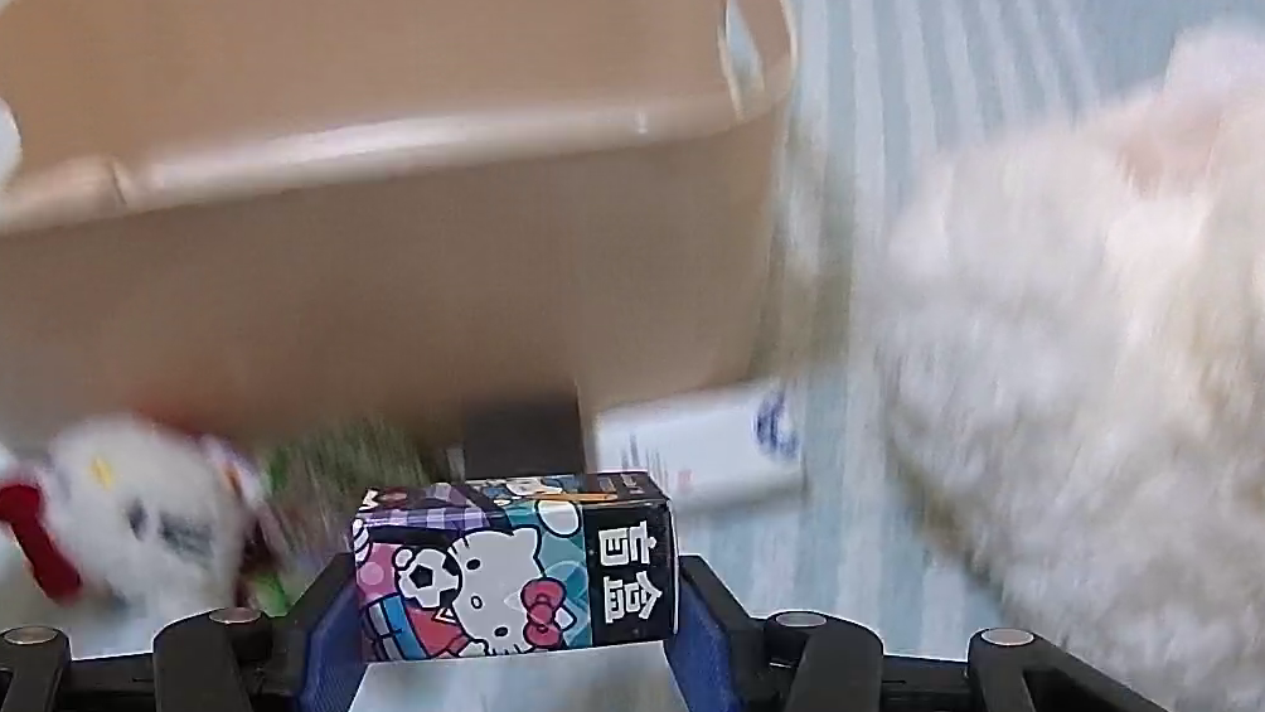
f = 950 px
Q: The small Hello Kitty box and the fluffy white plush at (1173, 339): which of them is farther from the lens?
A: the fluffy white plush
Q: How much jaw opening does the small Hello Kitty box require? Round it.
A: 1 inch
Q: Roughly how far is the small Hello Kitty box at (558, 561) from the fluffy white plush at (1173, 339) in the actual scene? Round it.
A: 6 inches
